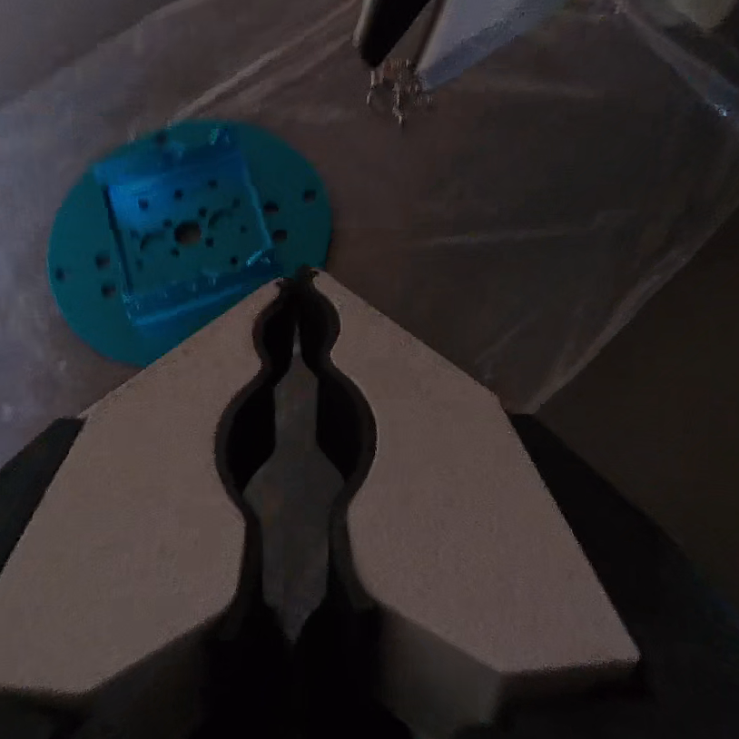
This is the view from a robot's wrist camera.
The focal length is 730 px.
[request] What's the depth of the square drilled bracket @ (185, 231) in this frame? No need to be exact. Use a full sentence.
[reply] The square drilled bracket @ (185, 231) is at a depth of 8 in.
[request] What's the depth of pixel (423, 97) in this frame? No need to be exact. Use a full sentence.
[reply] Pixel (423, 97) is at a depth of 9 in.
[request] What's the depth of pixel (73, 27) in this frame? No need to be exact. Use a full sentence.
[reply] Pixel (73, 27) is at a depth of 9 in.
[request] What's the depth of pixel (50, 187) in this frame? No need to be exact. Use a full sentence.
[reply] Pixel (50, 187) is at a depth of 8 in.
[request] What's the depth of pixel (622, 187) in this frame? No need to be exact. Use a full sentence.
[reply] Pixel (622, 187) is at a depth of 8 in.
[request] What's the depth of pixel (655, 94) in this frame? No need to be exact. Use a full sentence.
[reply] Pixel (655, 94) is at a depth of 8 in.
